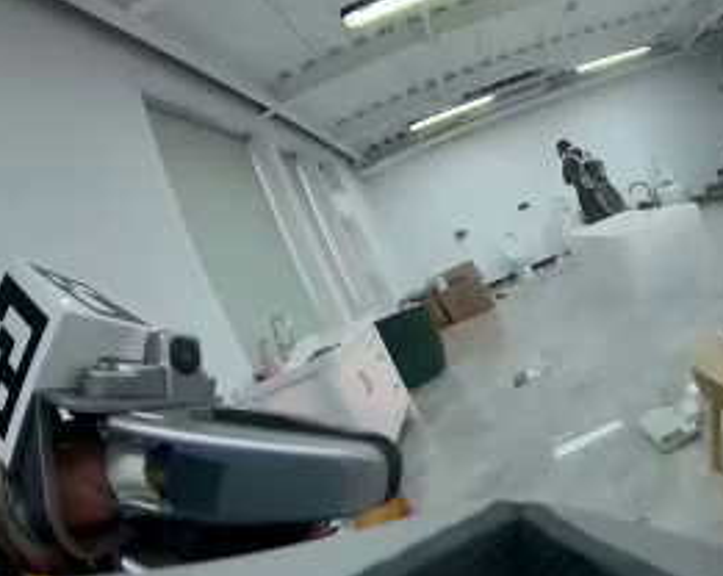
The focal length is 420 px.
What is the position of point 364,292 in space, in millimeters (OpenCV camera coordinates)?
(26, 47, 4839)

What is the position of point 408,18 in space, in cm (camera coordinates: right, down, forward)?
(26.0, -228.2, 326.2)

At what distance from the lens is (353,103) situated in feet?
15.994

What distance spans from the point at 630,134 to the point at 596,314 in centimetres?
283.7

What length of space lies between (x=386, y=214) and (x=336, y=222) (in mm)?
885

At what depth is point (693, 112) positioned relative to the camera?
3.880 meters

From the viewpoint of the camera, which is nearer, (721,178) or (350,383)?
(350,383)

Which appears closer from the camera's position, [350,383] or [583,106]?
[350,383]

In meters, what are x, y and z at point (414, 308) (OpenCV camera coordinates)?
(0.400, 0.162, 3.295)

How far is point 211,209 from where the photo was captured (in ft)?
9.366

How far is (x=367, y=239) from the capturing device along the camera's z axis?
5.131 meters

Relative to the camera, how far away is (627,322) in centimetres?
250.3

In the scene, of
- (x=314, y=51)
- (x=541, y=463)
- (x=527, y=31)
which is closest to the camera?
(x=541, y=463)

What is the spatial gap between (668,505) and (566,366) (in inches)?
56.96

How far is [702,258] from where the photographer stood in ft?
8.378

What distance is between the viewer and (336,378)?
201.5 centimetres

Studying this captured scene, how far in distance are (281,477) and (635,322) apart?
9.679 ft

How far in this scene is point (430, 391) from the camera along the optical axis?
3.184m

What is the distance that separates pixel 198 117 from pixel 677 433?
11.316ft

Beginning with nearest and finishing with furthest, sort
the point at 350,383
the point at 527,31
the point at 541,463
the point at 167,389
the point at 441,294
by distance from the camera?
the point at 167,389 → the point at 541,463 → the point at 350,383 → the point at 527,31 → the point at 441,294

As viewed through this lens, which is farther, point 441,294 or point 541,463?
point 441,294

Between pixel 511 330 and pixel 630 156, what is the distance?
2.810 m

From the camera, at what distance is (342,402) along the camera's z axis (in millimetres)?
1972
